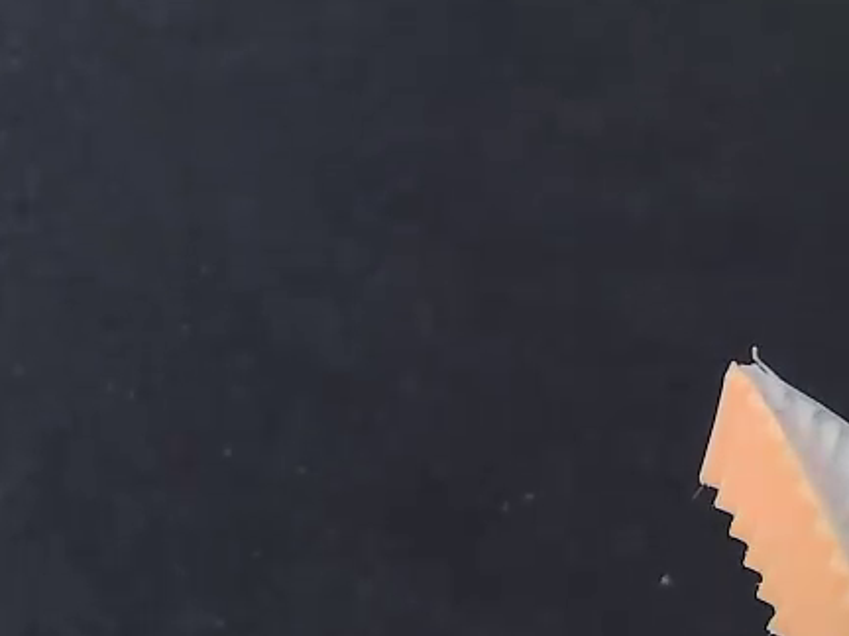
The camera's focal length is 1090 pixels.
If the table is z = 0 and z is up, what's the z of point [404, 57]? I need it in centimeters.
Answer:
0.0 cm
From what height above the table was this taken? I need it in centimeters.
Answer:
34.0 cm
